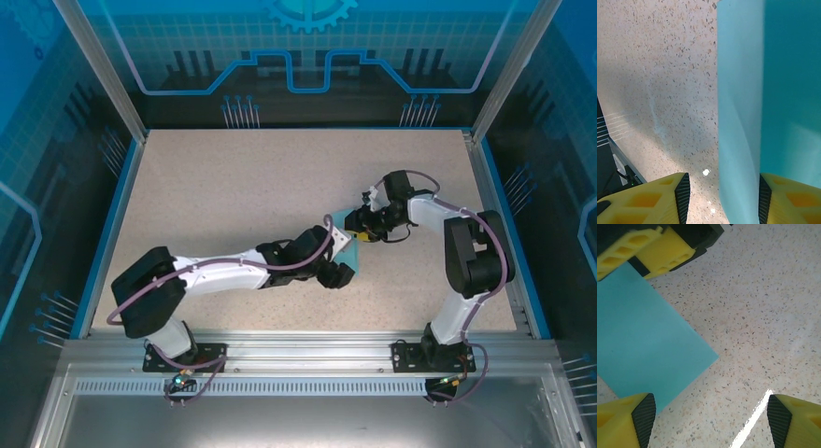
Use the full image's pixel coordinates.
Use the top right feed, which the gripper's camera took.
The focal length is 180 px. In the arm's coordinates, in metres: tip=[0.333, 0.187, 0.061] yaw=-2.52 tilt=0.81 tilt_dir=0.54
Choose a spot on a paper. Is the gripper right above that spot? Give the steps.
Paper: pixel (804, 83)
Going straight down, the gripper lands at: (772, 145)
Gap right in the image: about 0.013 m
Gap up in the image: about 0.045 m
Image right, in the arm's axes = (cos(yaw), sin(yaw)) = (cos(-2.52), sin(-2.52)) = (-0.813, -0.582)
Image up, in the arm's axes = (-sin(yaw), cos(yaw)) = (0.582, -0.813)
Move = gap right * image right + gap up * image up = 0.013 * (-0.813, -0.582) + 0.045 * (0.582, -0.813) = (0.016, -0.044) m
New position = tip + move = (0.333, 0.187) + (0.016, -0.044) = (0.349, 0.143) m
Length of the move = sqrt(0.016^2 + (-0.044)^2) = 0.047 m
Lined up (within 0.02 m)? 0.047 >= 0.02, so no
